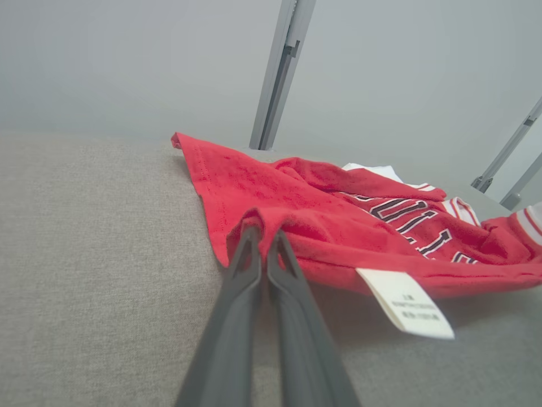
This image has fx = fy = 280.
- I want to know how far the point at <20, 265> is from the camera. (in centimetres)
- About 16.2 centimetres from the camera.
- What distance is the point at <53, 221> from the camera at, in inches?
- About 7.7 inches from the camera.
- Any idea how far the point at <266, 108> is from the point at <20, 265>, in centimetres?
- Straight line: 58.6 centimetres.
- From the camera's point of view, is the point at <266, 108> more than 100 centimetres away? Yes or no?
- No.
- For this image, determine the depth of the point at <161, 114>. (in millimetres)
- Looks like 584 millimetres.
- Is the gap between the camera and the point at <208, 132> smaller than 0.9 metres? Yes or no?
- Yes.
